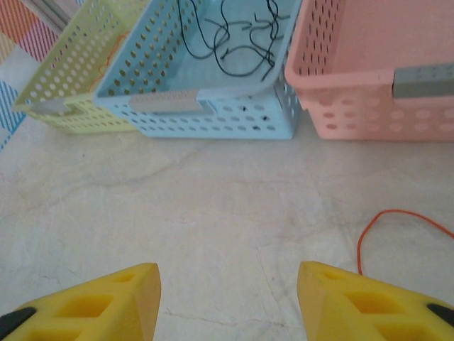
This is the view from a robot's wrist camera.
**In this picture, the pink basket at <362, 74> is left of the gripper or right? Tell me briefly.**
Easy: right.

**Sighting down the gripper, is the blue basket at <172, 94> within 28mm of that line? (Y/N)**
N

**For alignment with the pink basket at <362, 74>, how much vertical motion in the tool frame does the gripper need (millimetres)? A rough figure will do. Tell me briefly.**
52mm up in the wrist view.

